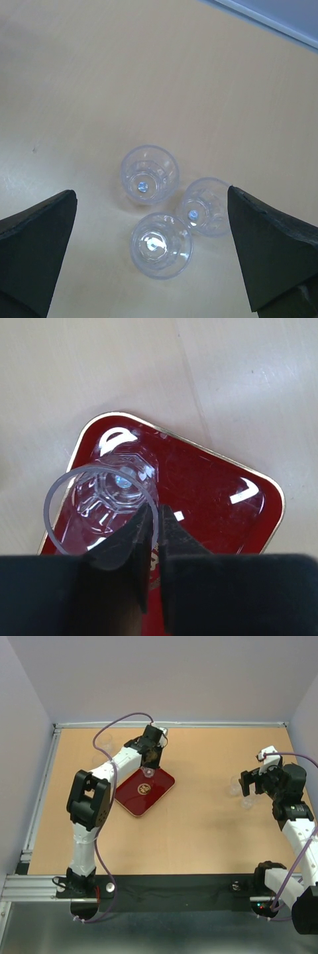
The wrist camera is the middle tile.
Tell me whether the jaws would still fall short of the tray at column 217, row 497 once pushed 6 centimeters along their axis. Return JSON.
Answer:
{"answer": false}
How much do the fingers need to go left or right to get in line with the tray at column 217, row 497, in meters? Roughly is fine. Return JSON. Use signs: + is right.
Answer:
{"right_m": 0.05}
